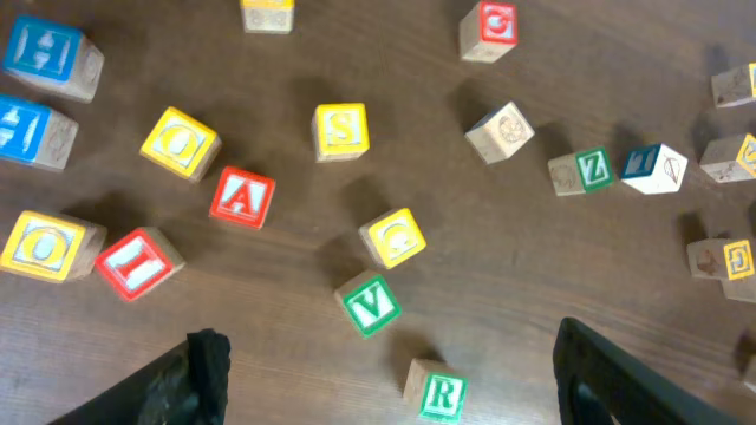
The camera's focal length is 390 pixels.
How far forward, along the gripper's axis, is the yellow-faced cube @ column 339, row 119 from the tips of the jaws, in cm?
17.5cm

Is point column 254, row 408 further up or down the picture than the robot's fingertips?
Down

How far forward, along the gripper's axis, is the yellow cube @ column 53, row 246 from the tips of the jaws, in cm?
10.2cm

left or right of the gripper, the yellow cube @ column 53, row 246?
Left

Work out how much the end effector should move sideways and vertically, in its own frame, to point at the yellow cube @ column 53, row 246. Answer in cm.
Left 17.2cm, down 3.2cm

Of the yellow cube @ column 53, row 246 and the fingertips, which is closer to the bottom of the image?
The fingertips

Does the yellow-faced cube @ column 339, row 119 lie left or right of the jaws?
Left

